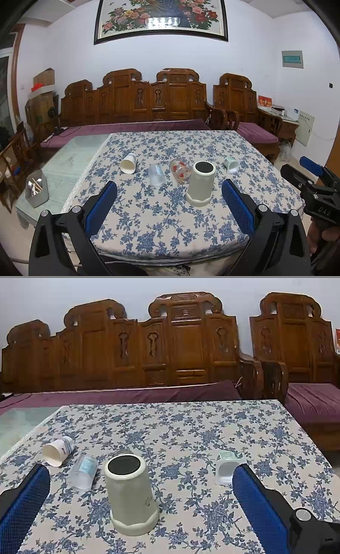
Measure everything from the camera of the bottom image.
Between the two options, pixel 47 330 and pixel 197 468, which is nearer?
pixel 197 468

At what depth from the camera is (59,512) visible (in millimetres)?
408

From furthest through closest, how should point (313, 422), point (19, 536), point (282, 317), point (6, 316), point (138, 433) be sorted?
point (6, 316) → point (282, 317) → point (313, 422) → point (138, 433) → point (19, 536)

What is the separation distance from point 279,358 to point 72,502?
1.531m

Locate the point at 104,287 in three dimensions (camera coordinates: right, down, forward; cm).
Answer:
(-47.1, -97.6, 146.2)

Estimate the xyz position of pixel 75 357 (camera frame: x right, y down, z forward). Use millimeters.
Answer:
(-741, -456, 1620)

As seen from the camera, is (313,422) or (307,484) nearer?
(307,484)

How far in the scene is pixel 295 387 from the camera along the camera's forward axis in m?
1.292

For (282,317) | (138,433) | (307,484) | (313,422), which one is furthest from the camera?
(282,317)

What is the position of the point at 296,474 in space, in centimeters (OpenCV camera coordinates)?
(30.8, 14.2, 47.2)

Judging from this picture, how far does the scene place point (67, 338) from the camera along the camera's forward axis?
1597 millimetres

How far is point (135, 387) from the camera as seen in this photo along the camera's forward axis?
63.23 inches

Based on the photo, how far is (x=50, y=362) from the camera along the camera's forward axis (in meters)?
1.654

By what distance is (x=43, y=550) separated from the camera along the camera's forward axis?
1.014 ft

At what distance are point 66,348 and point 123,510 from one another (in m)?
1.628

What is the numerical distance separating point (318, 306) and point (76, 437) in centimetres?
180.0

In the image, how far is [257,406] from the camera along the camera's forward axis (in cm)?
85.6

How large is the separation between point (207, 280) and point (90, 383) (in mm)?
1168

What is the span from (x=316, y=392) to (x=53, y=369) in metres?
1.936

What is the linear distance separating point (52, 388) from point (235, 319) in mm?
1529

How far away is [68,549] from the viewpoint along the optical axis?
32.1cm

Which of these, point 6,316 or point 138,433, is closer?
point 138,433
